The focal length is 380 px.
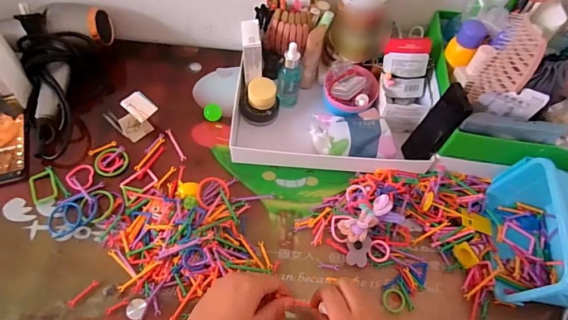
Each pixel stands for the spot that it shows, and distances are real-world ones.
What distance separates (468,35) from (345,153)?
0.230 metres

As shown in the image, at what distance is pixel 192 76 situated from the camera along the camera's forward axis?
0.665 m

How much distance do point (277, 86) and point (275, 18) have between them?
0.102m

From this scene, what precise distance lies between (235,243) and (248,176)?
10.9 cm

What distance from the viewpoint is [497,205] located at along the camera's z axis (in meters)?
0.553

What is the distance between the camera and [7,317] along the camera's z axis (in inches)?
17.94

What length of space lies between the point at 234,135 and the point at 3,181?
0.331 meters

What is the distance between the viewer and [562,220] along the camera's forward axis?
1.414 ft

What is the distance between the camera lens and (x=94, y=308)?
18.63 inches

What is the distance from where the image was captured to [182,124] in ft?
2.003

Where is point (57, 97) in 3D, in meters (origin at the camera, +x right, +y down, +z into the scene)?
(-0.339, -0.094, 0.569)

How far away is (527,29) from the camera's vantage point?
1.407 ft

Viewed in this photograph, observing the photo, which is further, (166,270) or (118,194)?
(118,194)

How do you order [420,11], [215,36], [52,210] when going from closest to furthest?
[52,210]
[420,11]
[215,36]

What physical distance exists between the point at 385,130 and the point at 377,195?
0.097 m

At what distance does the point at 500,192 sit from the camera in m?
0.549

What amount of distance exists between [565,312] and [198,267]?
47.4 centimetres

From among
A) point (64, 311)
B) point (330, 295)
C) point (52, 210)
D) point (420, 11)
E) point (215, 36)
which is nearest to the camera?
point (330, 295)

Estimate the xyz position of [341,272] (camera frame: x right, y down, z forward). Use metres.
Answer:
(0.078, 0.152, 0.513)

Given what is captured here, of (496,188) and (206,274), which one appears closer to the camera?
(206,274)

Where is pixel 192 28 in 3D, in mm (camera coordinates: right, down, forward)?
(-159, -228, 660)

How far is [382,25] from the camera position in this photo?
62.3cm

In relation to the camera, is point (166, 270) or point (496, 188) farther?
point (496, 188)
